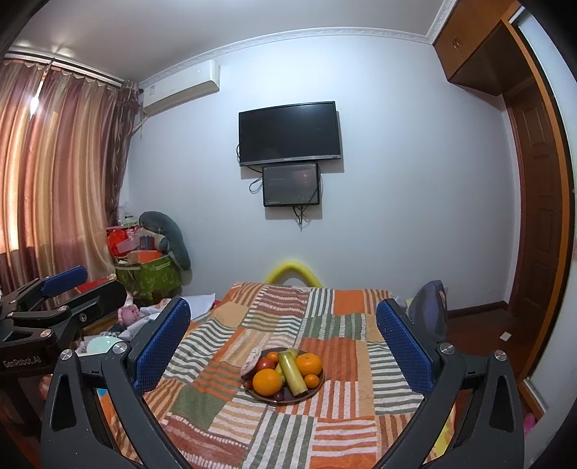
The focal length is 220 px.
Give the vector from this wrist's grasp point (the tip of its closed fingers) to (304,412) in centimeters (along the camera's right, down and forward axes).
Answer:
(4.3, 31.0, 21.5)

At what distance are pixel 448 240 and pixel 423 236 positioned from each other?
0.768ft

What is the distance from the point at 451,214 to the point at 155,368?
183.9 cm

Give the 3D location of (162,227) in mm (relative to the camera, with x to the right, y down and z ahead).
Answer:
(-983, -99, 1647)

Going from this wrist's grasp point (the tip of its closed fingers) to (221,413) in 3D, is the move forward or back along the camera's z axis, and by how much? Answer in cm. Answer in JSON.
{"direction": "forward", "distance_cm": 20.5}

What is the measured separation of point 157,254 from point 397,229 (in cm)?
185.3

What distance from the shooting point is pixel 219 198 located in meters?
1.692

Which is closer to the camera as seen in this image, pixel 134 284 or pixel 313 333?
pixel 313 333

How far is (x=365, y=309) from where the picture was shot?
71.4 cm

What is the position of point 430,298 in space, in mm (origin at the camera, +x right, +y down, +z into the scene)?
(1021, 412, 1256)

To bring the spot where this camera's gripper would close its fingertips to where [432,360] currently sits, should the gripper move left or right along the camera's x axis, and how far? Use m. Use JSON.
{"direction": "right", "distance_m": 0.052}

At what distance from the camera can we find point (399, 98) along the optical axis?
1274 millimetres

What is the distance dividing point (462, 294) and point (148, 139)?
10.605 feet

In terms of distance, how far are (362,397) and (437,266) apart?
57.59 inches

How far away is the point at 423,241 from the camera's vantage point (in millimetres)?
1409

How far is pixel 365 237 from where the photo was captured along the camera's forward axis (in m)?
1.503

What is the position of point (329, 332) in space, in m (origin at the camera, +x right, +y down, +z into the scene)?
(0.144, 0.287, 0.634)

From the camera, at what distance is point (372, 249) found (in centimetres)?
150.4

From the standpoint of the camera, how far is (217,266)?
1780 mm

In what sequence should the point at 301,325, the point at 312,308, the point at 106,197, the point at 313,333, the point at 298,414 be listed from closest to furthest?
the point at 298,414 → the point at 313,333 → the point at 301,325 → the point at 312,308 → the point at 106,197

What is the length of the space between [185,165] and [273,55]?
48.06 inches

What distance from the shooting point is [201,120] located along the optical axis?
5.345 feet

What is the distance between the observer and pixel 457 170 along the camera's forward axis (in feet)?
4.118

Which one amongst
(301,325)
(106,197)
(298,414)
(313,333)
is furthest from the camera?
(106,197)

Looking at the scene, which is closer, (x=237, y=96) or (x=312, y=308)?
(x=312, y=308)

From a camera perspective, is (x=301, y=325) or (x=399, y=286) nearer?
(x=301, y=325)

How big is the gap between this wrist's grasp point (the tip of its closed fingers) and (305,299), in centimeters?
76.0
